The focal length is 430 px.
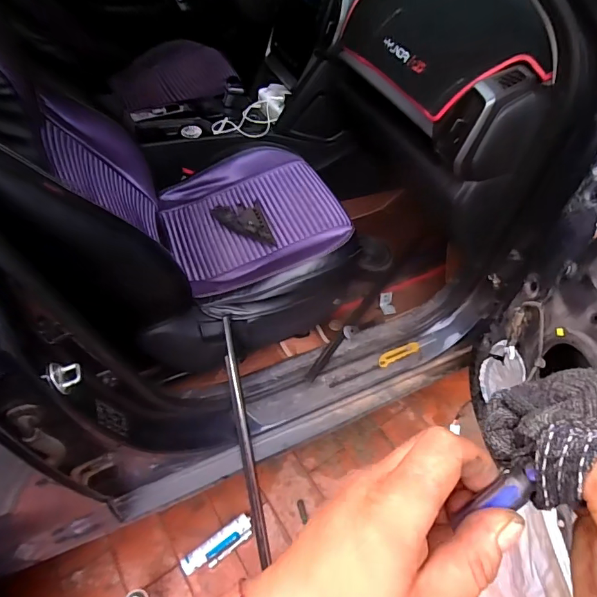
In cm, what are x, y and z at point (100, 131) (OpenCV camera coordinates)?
(-47.6, -40.0, 103.5)

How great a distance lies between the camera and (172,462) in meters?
0.980

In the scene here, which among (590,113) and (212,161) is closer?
(590,113)

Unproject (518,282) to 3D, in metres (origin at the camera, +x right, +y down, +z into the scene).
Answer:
(0.463, -0.035, 0.909)

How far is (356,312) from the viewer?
1295 mm

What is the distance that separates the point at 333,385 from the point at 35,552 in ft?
2.462

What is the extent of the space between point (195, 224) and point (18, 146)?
522 millimetres

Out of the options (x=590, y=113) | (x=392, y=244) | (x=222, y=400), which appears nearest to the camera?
(x=590, y=113)

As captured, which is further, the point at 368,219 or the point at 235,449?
the point at 368,219

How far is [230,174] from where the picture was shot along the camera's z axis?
1.258m

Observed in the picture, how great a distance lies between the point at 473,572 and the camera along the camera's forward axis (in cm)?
18.8

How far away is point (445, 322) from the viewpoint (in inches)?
46.92

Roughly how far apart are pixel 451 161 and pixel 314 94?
1.814 ft

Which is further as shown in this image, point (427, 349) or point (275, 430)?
point (427, 349)

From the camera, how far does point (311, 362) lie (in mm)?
1132

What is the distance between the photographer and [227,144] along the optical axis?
1287 millimetres

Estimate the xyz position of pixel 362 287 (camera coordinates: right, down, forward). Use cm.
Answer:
(19.3, -3.2, 130.1)

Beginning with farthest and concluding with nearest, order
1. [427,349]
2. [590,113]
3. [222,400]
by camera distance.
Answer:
1. [427,349]
2. [222,400]
3. [590,113]

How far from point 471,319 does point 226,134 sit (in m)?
0.872

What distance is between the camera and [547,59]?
2.463ft

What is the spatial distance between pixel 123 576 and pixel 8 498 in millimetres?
401

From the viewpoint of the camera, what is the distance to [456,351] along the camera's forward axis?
1232mm

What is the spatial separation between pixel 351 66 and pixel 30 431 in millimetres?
1050
